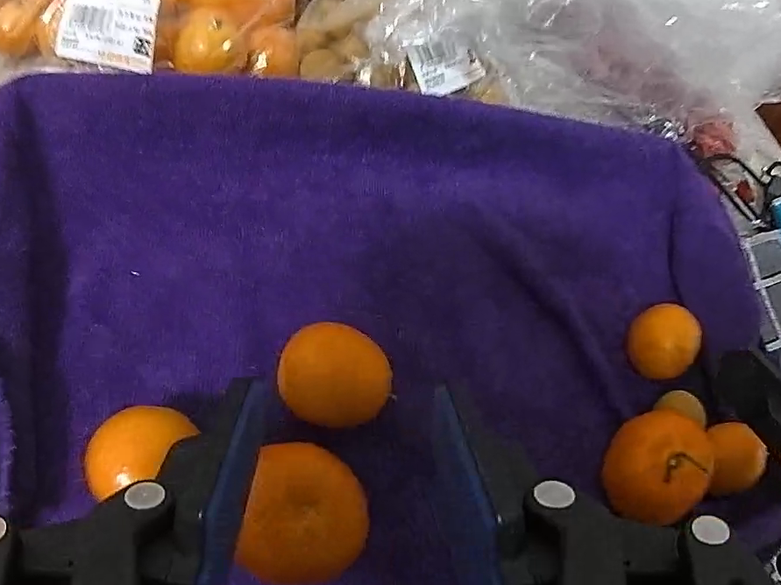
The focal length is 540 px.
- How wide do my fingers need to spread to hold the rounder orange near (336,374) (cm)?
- ~3.5 cm
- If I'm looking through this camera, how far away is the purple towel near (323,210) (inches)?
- ~8.3 in
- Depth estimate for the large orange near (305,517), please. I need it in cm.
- ~12.4 cm
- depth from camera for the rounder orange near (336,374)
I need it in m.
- ~0.152 m
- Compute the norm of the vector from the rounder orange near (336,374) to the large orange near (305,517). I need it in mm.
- ~43 mm
